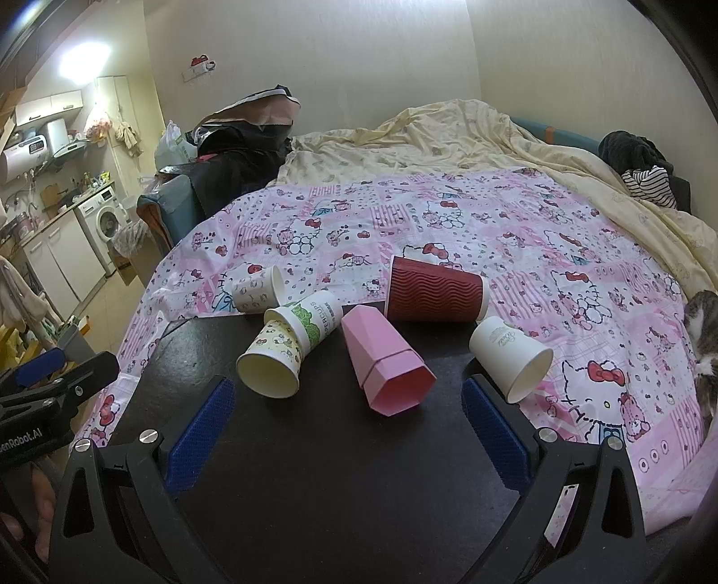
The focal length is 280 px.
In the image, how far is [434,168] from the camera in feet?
3.030

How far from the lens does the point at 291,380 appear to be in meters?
0.269

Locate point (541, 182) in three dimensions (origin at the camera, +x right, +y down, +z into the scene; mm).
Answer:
(637, -381, 684)

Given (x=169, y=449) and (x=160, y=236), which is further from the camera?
(x=160, y=236)

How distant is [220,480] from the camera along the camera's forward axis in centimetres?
21.0

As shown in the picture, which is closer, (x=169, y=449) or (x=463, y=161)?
(x=169, y=449)

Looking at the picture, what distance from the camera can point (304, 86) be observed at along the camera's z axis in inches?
50.19

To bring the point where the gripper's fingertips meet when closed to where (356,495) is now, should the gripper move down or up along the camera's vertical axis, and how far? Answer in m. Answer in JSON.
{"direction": "down", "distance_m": 0.136}

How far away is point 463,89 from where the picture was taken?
127.7cm

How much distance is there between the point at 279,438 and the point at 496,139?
1.485 meters

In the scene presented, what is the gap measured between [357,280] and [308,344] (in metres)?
0.179

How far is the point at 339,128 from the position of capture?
1459mm

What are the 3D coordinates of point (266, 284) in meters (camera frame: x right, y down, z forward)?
(-0.116, -0.021, 0.384)

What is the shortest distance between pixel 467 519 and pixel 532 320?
261 mm

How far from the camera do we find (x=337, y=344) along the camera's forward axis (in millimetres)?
348

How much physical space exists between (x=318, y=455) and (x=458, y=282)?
24.9 cm

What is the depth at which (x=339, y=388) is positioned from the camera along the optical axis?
29.5 centimetres

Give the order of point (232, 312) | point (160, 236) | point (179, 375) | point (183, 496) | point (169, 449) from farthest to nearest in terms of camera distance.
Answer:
point (160, 236), point (232, 312), point (179, 375), point (183, 496), point (169, 449)

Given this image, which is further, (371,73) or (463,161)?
(371,73)

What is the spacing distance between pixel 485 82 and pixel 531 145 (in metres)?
0.796

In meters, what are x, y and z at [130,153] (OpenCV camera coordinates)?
(-2.457, -1.642, 2.065)

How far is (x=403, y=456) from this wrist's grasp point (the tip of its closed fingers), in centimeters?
15.2

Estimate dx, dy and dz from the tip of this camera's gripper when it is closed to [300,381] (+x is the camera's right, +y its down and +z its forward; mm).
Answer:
(-55, 60, 179)

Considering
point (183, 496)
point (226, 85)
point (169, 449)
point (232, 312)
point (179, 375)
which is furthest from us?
point (226, 85)

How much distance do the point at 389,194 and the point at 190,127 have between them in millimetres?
1521

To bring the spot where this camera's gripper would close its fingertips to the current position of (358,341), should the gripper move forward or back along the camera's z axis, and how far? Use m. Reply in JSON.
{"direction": "forward", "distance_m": 0.149}

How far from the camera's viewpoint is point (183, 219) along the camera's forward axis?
23.66 inches
